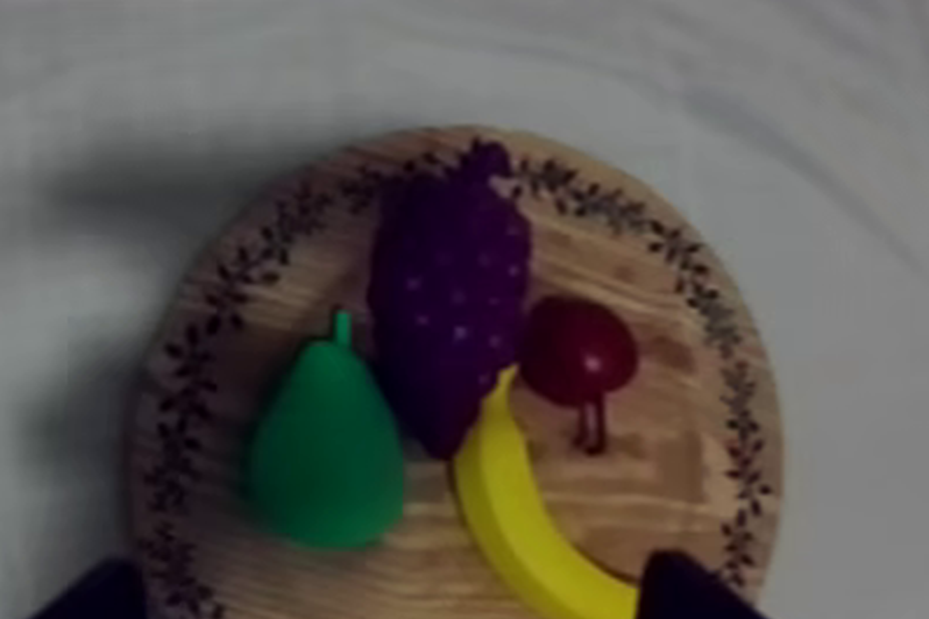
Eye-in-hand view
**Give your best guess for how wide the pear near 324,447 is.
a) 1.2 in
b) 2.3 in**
b) 2.3 in

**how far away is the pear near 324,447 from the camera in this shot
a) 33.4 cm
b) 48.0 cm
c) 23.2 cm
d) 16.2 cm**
a) 33.4 cm

